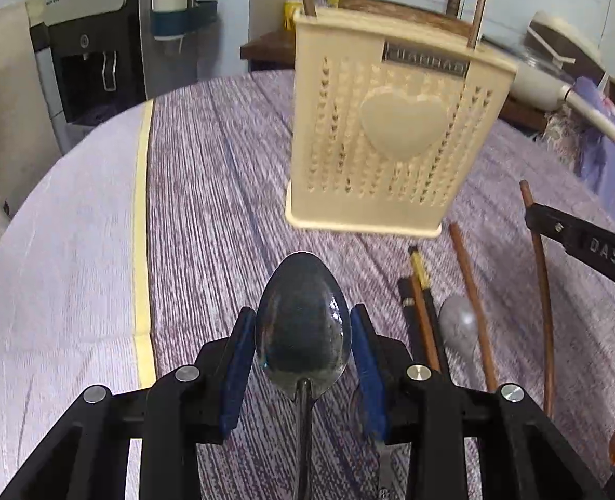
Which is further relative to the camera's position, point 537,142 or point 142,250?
point 537,142

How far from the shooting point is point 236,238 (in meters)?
0.23

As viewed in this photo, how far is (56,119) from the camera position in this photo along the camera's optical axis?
0.64 m

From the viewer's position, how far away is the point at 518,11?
0.68 m

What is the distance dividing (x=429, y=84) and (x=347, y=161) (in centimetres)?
7.4

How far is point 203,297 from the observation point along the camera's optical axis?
19.7cm

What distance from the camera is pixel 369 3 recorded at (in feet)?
1.83

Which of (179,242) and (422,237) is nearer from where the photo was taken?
(179,242)

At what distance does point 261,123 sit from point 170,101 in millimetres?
155

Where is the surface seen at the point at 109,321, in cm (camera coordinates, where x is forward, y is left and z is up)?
(17.5, 12.8, -4.8)

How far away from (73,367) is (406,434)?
0.625ft

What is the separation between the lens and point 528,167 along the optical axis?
0.37 m

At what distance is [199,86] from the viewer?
428 mm

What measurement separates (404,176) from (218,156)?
186mm

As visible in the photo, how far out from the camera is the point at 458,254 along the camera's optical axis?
0.795 ft

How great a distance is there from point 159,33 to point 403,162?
636mm

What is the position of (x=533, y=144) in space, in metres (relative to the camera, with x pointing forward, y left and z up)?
(0.434, -0.398, 0.179)

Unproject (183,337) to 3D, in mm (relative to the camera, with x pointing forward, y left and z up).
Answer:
(176, 74, -53)

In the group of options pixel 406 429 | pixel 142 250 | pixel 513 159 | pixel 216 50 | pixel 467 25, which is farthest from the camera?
pixel 216 50

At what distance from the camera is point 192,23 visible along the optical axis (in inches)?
20.89

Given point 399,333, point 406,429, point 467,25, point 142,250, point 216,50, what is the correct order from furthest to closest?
point 216,50
point 467,25
point 142,250
point 399,333
point 406,429

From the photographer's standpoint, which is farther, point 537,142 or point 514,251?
point 537,142

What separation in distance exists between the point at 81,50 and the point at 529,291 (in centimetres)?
92.4
